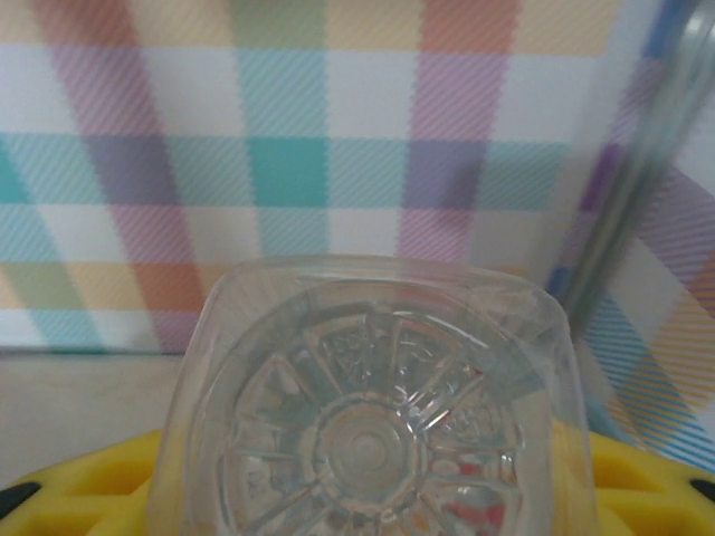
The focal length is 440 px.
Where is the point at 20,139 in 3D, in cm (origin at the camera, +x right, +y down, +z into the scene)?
(-35.4, -14.0, 46.4)

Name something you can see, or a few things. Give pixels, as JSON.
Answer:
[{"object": "clear ribbed plastic bottle", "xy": [369, 402]}]

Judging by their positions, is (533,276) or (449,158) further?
(533,276)

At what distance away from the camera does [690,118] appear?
0.43 m

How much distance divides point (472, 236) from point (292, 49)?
0.988ft

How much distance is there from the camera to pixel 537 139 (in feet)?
1.55

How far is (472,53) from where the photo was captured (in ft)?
1.37

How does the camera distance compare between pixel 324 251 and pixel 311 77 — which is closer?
pixel 311 77

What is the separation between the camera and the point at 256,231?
1.791 feet

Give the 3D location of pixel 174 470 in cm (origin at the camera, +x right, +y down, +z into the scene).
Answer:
(-2.9, 3.2, 7.0)

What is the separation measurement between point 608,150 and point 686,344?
218 millimetres

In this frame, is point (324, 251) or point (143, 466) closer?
point (143, 466)

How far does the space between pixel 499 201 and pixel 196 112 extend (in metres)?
0.35

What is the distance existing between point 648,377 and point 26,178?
0.74 metres

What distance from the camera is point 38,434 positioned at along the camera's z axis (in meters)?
0.56

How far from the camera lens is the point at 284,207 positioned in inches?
20.62

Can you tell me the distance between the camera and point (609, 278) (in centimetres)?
55.0

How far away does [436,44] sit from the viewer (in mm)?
411
